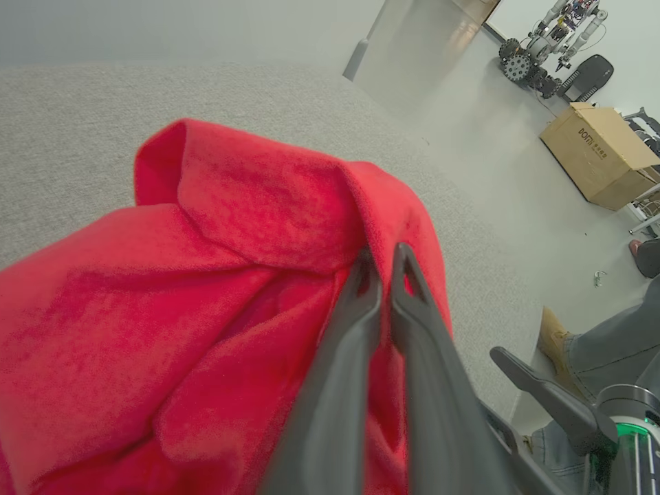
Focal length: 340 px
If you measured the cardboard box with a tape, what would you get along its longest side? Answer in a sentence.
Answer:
The maximum extent of the cardboard box is roughly 72 cm.
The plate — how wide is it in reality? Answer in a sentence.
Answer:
There isn't a plate in this view.
